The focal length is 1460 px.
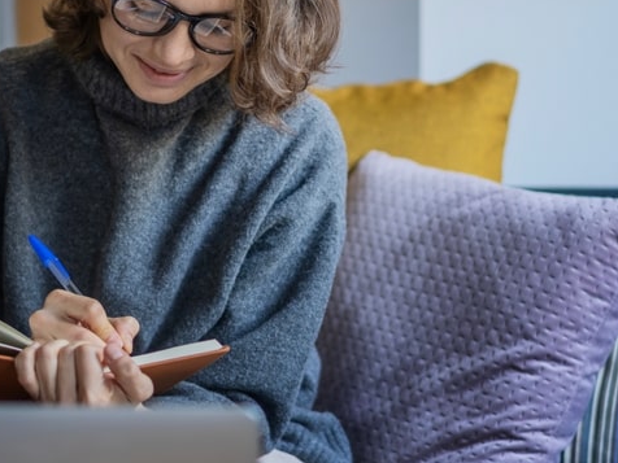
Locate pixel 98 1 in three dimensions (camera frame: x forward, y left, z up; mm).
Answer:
(1666, 244, 266)

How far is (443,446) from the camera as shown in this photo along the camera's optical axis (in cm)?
180

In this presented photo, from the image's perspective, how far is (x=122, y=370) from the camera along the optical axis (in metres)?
1.36

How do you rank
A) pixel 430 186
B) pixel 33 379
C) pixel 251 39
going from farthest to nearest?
pixel 430 186 > pixel 251 39 > pixel 33 379

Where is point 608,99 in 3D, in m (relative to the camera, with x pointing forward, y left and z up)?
(2.44, -0.50, 0.22)

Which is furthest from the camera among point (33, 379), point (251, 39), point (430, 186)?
point (430, 186)

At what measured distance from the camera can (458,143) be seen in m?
2.16

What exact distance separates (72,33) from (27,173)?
0.18 metres

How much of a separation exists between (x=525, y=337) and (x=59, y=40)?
677mm

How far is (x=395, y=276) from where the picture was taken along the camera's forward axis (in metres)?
1.92

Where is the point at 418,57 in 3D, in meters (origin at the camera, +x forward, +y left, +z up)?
(2.50, -0.19, 0.30)

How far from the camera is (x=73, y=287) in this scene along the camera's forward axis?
155cm

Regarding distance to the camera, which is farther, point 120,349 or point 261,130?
point 261,130

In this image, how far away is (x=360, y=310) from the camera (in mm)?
1925

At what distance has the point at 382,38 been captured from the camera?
2506 mm

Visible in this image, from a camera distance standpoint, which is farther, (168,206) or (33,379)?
(168,206)

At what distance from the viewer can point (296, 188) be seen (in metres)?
1.77

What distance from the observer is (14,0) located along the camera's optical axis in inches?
107

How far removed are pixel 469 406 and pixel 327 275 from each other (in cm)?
25

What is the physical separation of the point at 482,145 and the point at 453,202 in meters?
0.26

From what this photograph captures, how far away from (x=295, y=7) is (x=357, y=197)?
0.41 metres

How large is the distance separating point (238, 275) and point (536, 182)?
3.00 feet

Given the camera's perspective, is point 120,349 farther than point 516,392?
No
